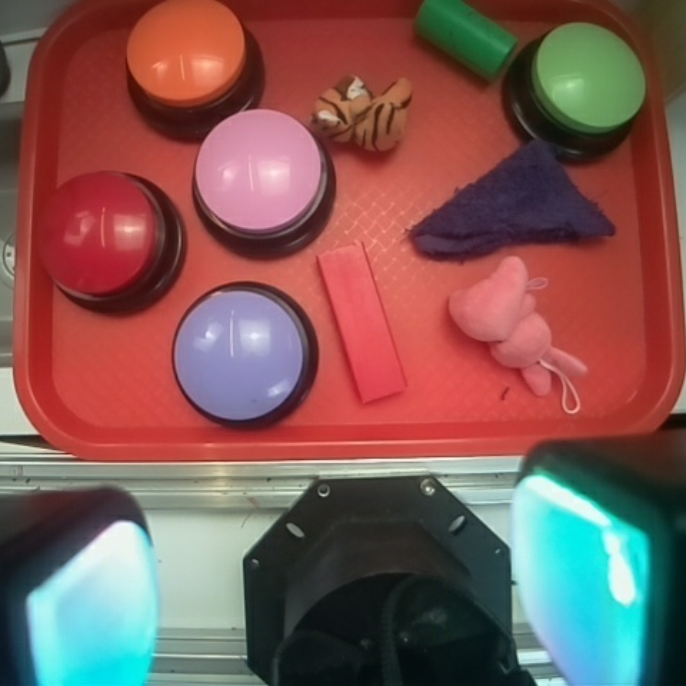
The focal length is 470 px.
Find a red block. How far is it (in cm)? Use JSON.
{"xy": [363, 322], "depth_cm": 27.8}
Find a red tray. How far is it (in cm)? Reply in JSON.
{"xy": [50, 416], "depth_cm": 28.0}
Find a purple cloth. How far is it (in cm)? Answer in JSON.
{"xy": [516, 213], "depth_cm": 27.3}
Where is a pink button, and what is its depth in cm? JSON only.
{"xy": [263, 175], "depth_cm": 25.8}
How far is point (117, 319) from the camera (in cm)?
29.0
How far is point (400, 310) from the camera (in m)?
0.290
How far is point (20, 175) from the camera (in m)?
0.278
